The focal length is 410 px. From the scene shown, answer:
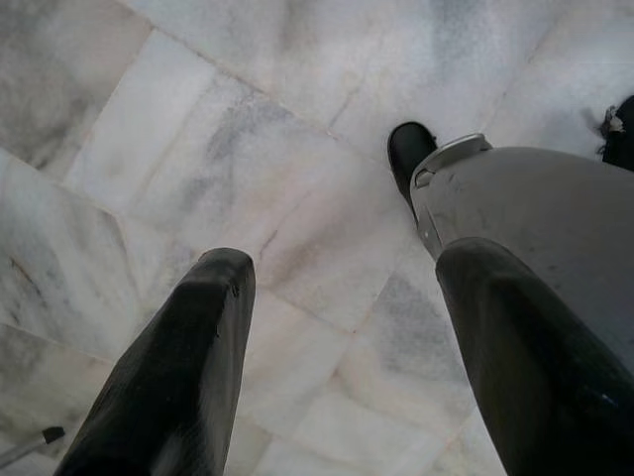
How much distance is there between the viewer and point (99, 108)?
63.1cm

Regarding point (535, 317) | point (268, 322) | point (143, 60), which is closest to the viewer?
point (535, 317)

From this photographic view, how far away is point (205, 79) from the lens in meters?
0.60

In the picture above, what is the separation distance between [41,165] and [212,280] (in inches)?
29.85

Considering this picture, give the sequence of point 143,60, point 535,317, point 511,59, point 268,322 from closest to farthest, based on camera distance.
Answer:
point 535,317 < point 511,59 < point 143,60 < point 268,322

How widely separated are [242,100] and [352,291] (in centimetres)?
34.3

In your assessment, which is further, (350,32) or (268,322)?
(268,322)

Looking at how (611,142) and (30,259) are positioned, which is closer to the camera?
(611,142)

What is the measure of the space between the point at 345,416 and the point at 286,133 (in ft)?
1.65

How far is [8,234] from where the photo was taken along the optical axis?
726mm

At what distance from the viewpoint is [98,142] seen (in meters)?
0.65

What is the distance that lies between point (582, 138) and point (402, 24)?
0.984 ft

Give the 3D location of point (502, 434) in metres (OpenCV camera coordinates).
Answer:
(0.034, 0.037, 0.075)

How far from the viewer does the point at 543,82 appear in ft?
1.81

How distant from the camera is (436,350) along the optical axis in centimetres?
66.7

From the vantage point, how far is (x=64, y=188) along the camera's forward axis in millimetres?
679

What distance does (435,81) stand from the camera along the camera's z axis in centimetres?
56.2

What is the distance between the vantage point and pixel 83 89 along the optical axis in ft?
2.05

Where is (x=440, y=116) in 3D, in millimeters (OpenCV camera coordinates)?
(172, -174, 573)

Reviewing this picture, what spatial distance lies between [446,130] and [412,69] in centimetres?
9.7

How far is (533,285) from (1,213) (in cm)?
88.6

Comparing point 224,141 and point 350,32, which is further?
point 224,141

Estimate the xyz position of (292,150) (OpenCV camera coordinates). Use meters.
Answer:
(-0.041, -0.133, 0.610)
